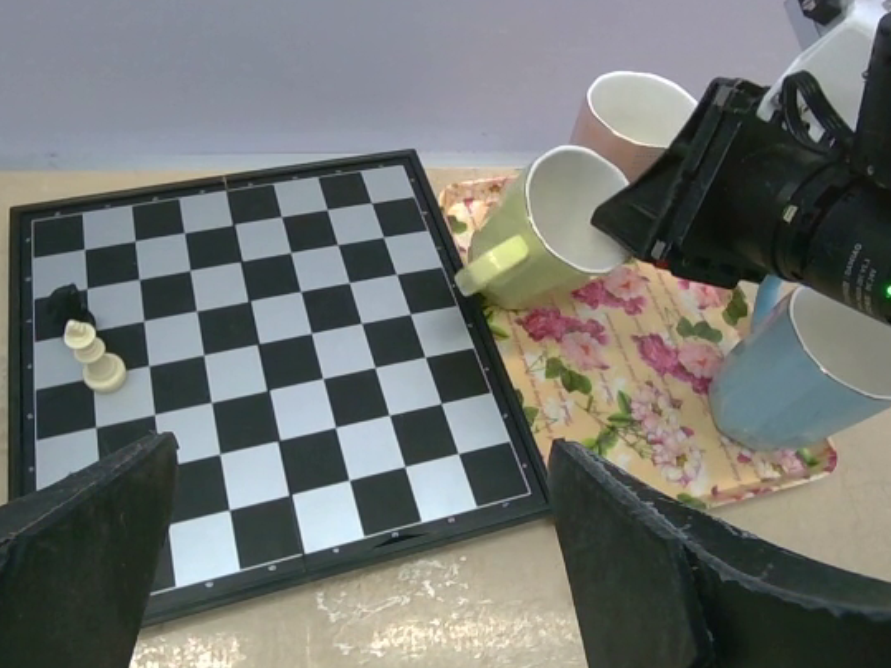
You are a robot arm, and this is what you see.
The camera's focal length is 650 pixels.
**Question:** If the light blue cup located at (814,371) and the yellow-green cup located at (539,247) were swept rightward together in the camera's view, which of the light blue cup located at (814,371) or the yellow-green cup located at (539,247) would be at the back, liable to be bumped from behind?
Options: the light blue cup | the yellow-green cup
**Answer:** the yellow-green cup

**Question:** Measured horizontally, which side edge of the photo is a longer distance from the light blue cup located at (814,371): right or left?
Options: left | right
**Answer:** left

